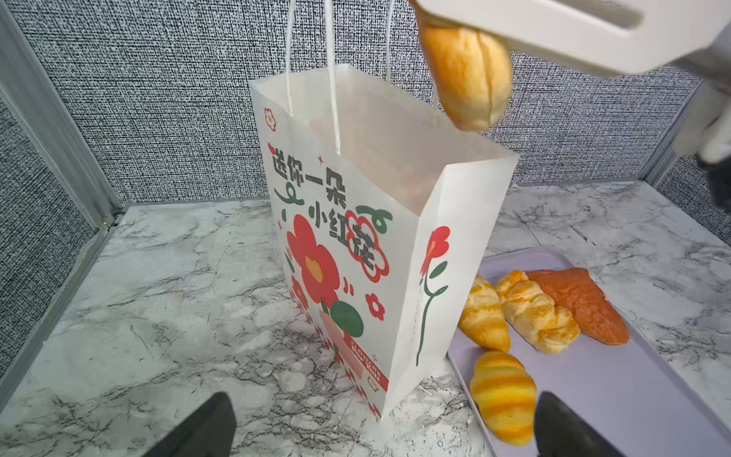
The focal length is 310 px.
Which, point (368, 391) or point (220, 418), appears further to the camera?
point (368, 391)

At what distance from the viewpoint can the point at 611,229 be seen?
0.572m

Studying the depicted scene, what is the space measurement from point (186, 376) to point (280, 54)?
441 mm

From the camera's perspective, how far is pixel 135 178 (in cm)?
57.4

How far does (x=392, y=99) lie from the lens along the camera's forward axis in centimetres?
28.8

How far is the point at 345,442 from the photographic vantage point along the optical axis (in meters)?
0.314

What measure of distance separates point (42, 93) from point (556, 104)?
2.830 ft

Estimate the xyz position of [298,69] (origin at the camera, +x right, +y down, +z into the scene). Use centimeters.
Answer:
(-10.7, -24.1, 50.9)

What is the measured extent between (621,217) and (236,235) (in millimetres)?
742

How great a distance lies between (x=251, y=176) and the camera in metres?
0.605

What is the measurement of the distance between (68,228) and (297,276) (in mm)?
434

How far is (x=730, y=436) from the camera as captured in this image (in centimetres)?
31.0

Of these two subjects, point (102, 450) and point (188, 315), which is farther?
point (188, 315)

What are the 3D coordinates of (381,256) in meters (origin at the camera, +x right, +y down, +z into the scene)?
(0.011, 0.017, 0.199)

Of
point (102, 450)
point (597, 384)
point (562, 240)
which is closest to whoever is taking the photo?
point (102, 450)

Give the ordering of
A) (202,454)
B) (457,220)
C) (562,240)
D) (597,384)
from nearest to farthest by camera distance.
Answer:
(202,454)
(457,220)
(597,384)
(562,240)

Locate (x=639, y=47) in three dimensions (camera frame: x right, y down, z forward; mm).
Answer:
(83, -51, 89)

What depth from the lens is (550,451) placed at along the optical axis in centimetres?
7.9

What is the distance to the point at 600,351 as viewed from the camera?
38.7 centimetres

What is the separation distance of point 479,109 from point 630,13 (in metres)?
0.048

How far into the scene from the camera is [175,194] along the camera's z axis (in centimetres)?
60.1

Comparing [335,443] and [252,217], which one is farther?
[252,217]

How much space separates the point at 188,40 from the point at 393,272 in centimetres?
47.6
